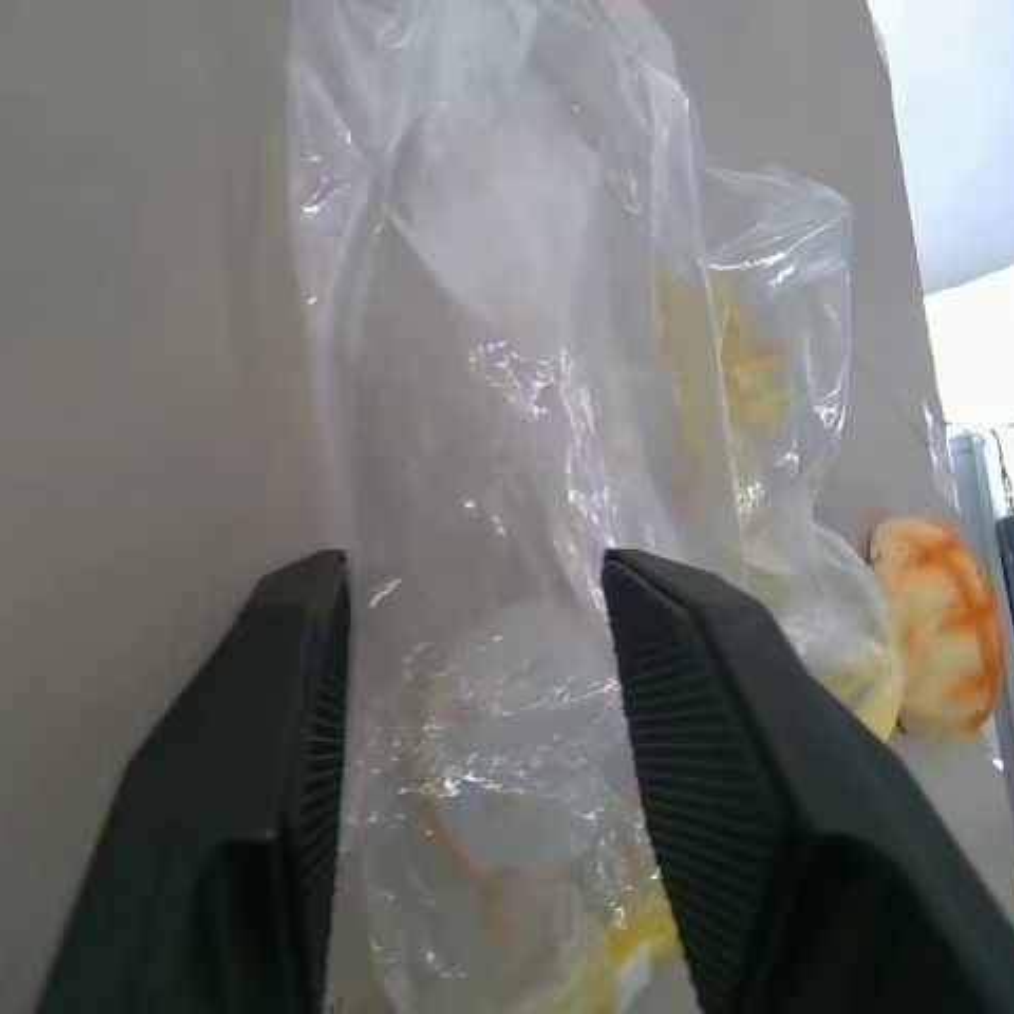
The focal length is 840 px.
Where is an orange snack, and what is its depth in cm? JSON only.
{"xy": [947, 632], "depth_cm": 30.1}
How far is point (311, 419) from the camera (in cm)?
10.7
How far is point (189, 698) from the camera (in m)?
0.077
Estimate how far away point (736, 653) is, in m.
0.072
